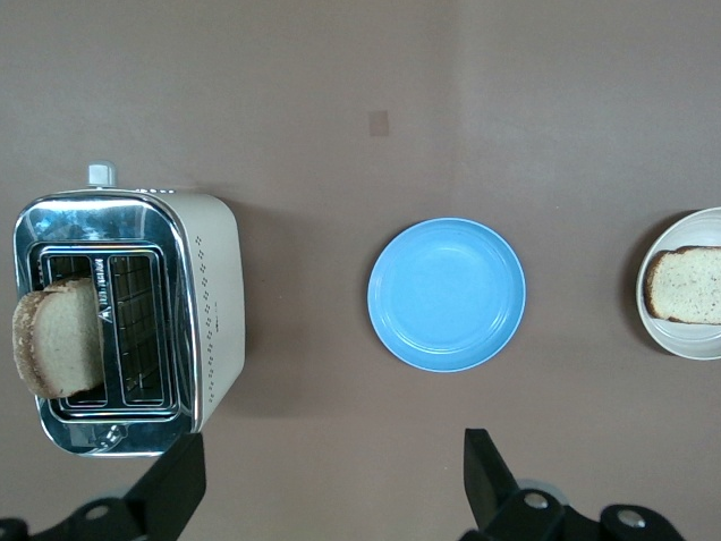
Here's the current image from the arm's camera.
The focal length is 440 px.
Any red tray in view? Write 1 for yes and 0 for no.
0
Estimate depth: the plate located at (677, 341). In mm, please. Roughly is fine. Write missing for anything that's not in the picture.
I'd say 567 millimeters.
